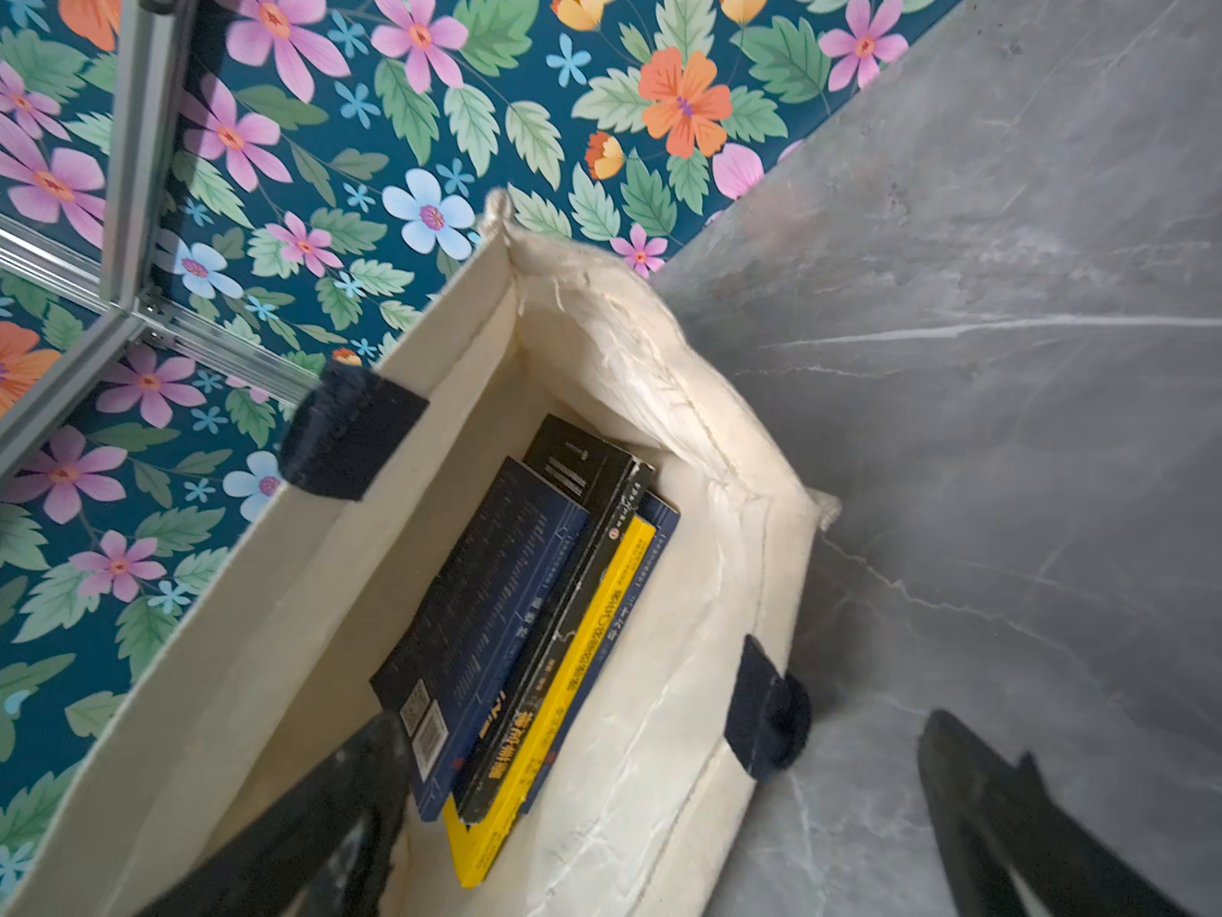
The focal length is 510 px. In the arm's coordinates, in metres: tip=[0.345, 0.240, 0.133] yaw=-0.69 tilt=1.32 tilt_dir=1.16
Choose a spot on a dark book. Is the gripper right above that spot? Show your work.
Dark book: pixel (601, 475)
Spot straight below the gripper: (944, 825)
Error right in the image ≈ -0.110 m
Error up in the image ≈ 0.160 m
Image right, in the arm's axes = (cos(yaw), sin(yaw)) = (cos(-0.69), sin(-0.69)) = (0.771, -0.637)
Image up, in the arm's axes = (-sin(yaw), cos(yaw)) = (0.637, 0.771)
Move = error right × image right + error up × image up = -0.110 × (0.771, -0.637) + 0.160 × (0.637, 0.771) = (0.017, 0.193) m
New position = tip + move = (0.345, 0.240) + (0.017, 0.193) = (0.362, 0.433) m
Distance to move = √(0.017² + 0.193²) = 0.194 m
Lined up (within 0.02 m)? 0.194 ≥ 0.02, so no
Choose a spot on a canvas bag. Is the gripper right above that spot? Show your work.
Canvas bag: pixel (586, 332)
Spot straight below the gripper: (944, 825)
Error right in the image ≈ -0.030 m
Error up in the image ≈ 0.140 m
Image right, in the arm's axes = (cos(yaw), sin(yaw)) = (cos(-0.69), sin(-0.69)) = (0.771, -0.637)
Image up, in the arm's axes = (-sin(yaw), cos(yaw)) = (0.637, 0.771)
Move = error right × image right + error up × image up = -0.030 × (0.771, -0.637) + 0.140 × (0.637, 0.771) = (0.066, 0.127) m
New position = tip + move = (0.345, 0.240) + (0.066, 0.127) = (0.411, 0.367) m
Distance to move = √(0.066² + 0.127²) = 0.143 m
Lined up (within 0.02 m)? 0.143 ≥ 0.02, so no
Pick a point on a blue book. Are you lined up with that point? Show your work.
Blue book: pixel (443, 673)
Spot straight below the gripper: (944, 825)
Error right in the image ≈ -0.247 m
Error up in the image ≈ 0.088 m
Image right, in the arm's axes = (cos(yaw), sin(yaw)) = (cos(-0.69), sin(-0.69)) = (0.771, -0.637)
Image up, in the arm's axes = (-sin(yaw), cos(yaw)) = (0.637, 0.771)
Move = error right × image right + error up × image up = -0.247 × (0.771, -0.637) + 0.088 × (0.637, 0.771) = (-0.134, 0.225) m
New position = tip + move = (0.345, 0.240) + (-0.134, 0.225) = (0.211, 0.465) m
Distance to move = √((-0.134)² + 0.225²) = 0.262 m
Lined up (within 0.02 m)? 0.262 ≥ 0.02, so no
